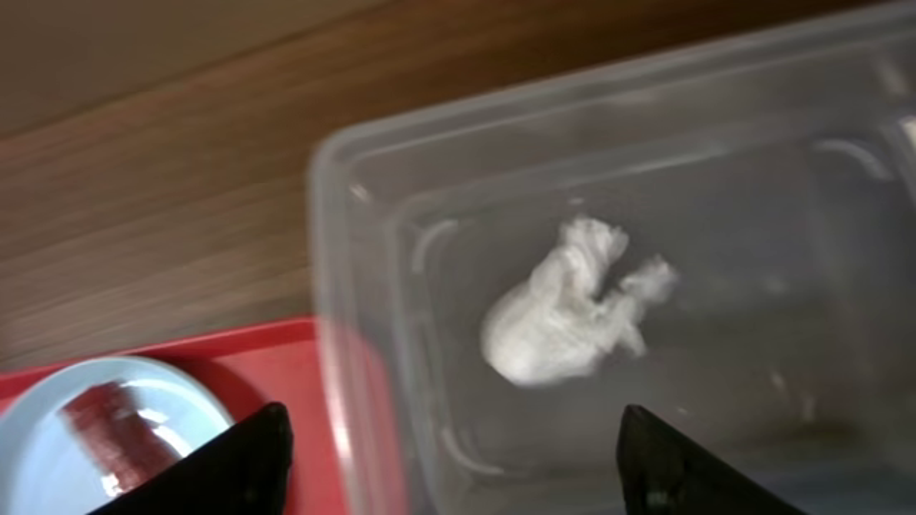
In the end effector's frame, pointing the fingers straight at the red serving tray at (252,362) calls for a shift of 0.124 metres to the left and 0.105 metres down.
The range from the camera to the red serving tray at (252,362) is 0.282 metres.
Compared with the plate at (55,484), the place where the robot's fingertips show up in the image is higher.
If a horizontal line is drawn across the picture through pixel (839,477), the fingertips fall above it.
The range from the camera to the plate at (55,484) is 0.277 metres.
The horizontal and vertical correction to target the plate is 0.240 metres to the left and 0.168 metres down.
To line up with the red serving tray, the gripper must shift left.
